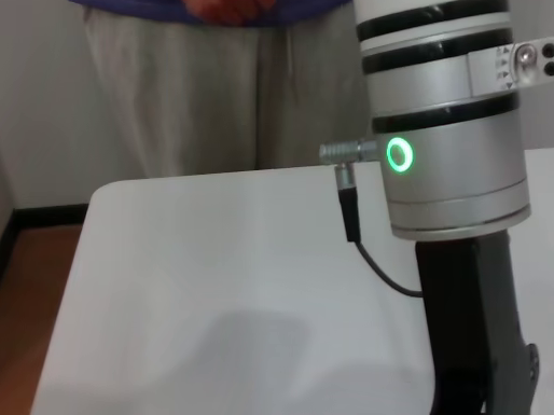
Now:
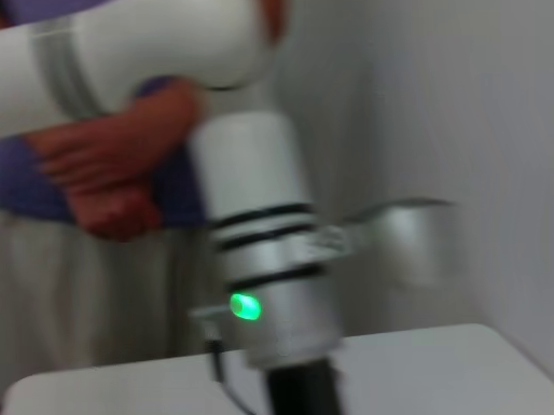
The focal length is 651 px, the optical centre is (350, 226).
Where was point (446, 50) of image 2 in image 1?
out of view
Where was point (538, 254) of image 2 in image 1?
out of view
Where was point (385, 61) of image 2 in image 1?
out of view
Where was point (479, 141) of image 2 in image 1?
out of view
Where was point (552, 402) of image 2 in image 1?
out of view
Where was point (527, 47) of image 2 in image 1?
out of view
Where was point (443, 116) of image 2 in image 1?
out of view
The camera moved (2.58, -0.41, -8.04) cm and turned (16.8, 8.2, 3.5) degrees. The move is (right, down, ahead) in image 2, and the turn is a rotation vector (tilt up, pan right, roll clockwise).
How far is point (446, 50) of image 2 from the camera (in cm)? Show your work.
In image 1: out of view, so can't triangulate
Estimated depth ≈ 82.2 cm
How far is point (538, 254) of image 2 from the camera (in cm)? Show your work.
In image 1: out of view, so can't triangulate
Estimated depth ≈ 70.9 cm
